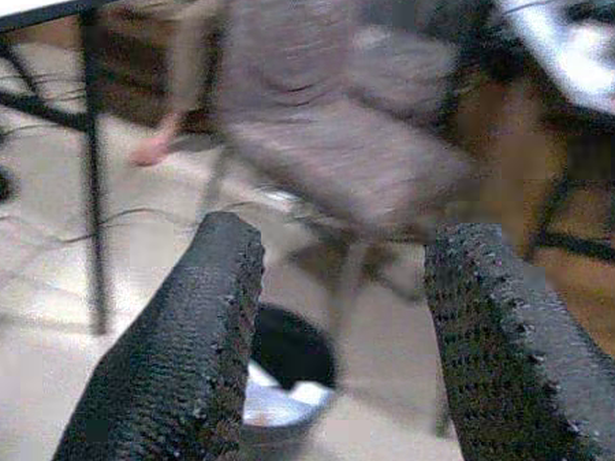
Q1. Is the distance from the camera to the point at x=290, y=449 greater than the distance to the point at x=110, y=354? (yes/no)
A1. yes

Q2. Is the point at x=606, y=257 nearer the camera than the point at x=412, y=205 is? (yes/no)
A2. yes

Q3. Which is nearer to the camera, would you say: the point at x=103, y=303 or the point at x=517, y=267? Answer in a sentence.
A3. Between the point at x=517, y=267 and the point at x=103, y=303, the nearer to the camera turns out to be the point at x=517, y=267.

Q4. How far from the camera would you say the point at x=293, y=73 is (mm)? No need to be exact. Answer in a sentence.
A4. The distance from the camera to the point at x=293, y=73 comes out to 1213 millimeters.

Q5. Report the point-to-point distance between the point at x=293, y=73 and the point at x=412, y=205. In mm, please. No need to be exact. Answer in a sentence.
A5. The real-world distance between the point at x=293, y=73 and the point at x=412, y=205 is approximately 421 millimeters.

